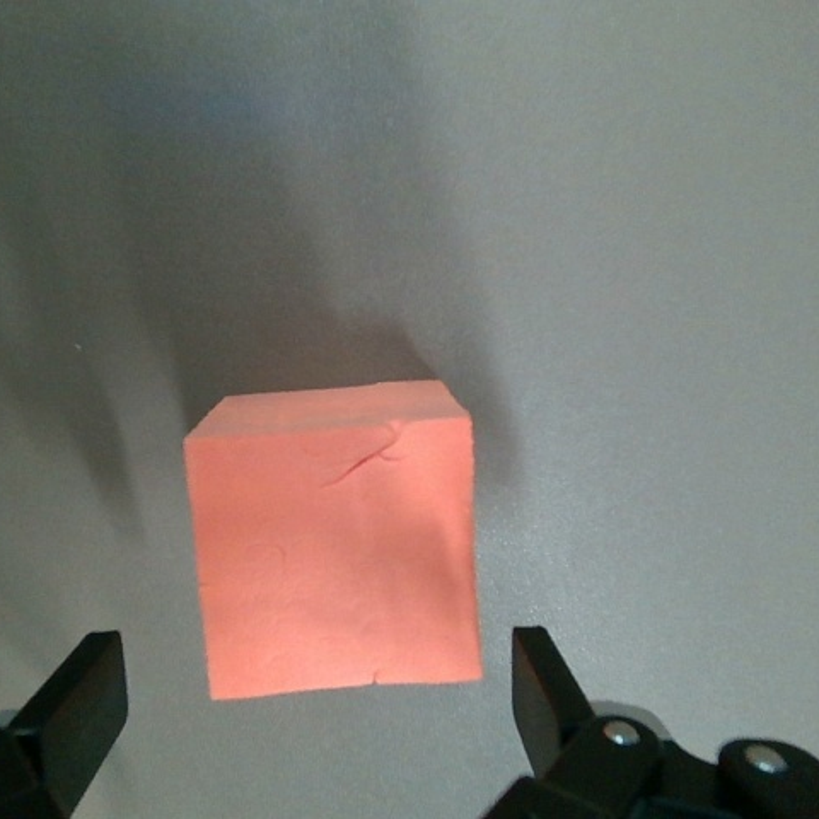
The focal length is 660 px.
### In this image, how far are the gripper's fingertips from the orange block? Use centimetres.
That's about 4.7 cm.

